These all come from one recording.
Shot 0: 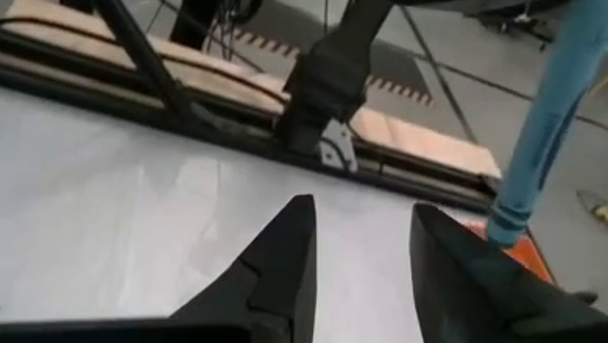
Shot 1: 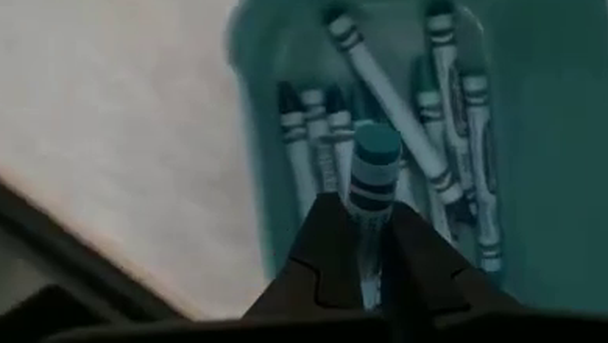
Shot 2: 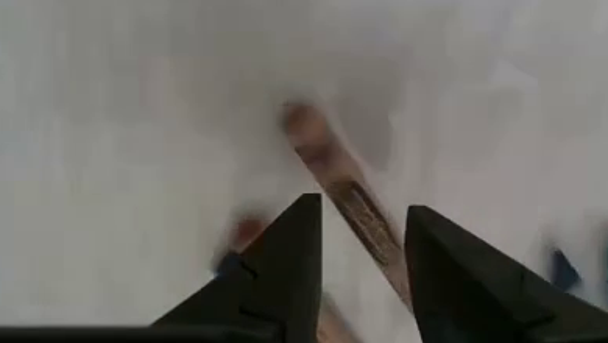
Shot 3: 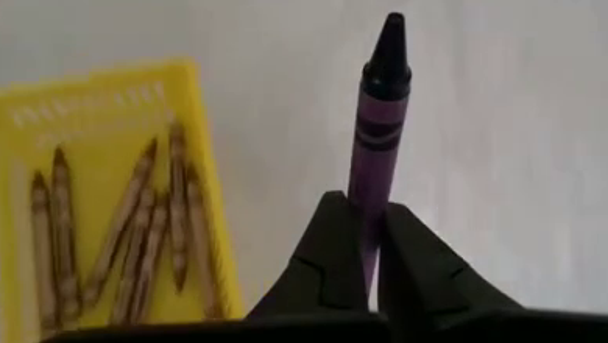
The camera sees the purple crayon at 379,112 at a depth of 4 inches.
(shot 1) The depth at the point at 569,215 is 6 inches.
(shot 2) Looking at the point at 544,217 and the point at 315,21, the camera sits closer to the point at 315,21.
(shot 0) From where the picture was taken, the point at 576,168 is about 132 inches away.
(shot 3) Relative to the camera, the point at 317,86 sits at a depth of 12 inches.
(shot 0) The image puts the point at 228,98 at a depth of 25 inches.
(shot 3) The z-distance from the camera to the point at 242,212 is 11 inches.
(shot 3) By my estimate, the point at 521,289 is 11 inches from the camera.
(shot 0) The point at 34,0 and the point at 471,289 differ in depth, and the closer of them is the point at 471,289.
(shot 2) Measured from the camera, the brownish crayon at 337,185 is 5 inches away.
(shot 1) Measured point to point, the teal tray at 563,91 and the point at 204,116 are 5 inches apart.
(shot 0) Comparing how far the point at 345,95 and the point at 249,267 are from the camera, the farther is the point at 345,95.
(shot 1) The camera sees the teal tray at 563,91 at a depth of 6 inches.
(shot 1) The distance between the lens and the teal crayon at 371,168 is 4 inches.
